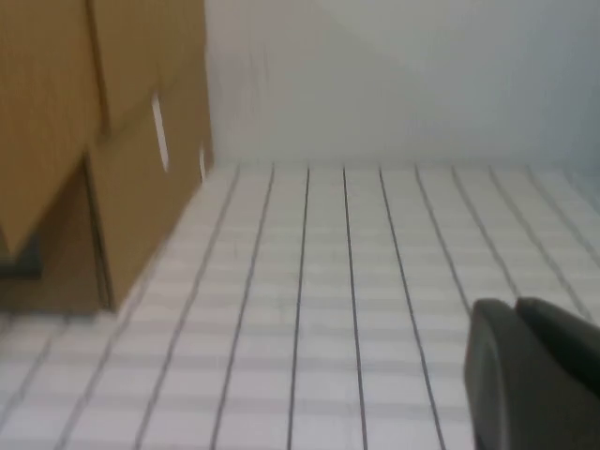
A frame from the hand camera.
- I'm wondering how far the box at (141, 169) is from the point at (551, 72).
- I'd say 20.2in.
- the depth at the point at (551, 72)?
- Estimated at 27.8in.
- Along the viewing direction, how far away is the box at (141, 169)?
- The depth is 20.8in.
